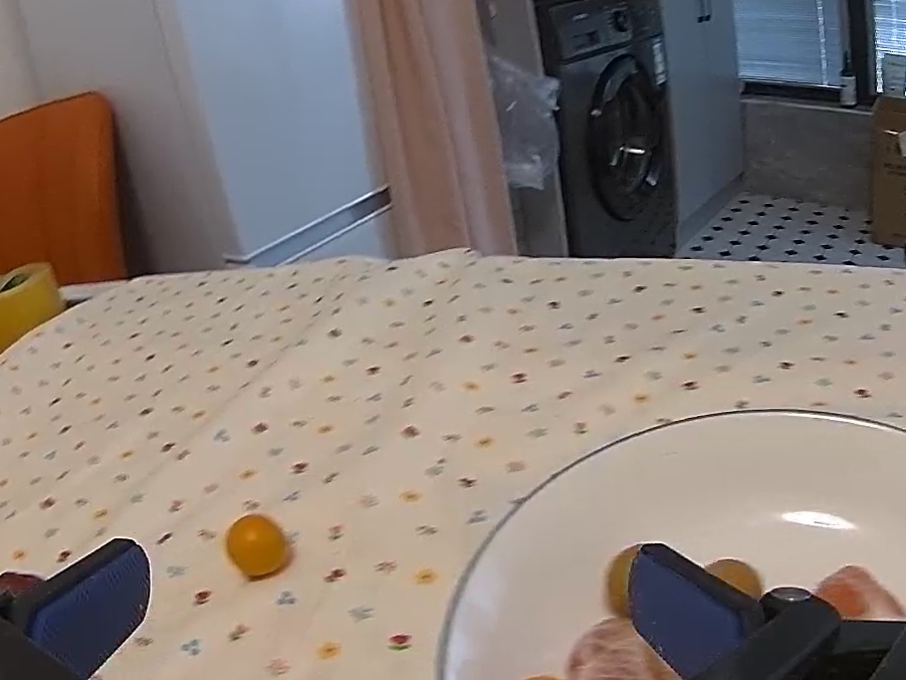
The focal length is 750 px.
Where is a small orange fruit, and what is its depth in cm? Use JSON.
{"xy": [260, 549], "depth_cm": 28.8}
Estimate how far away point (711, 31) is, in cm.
209.4
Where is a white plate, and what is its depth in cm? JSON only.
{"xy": [802, 495], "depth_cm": 24.0}
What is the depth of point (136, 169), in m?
1.136
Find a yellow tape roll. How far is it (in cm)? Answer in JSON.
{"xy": [9, 305], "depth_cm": 55.5}
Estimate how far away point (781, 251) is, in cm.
205.8
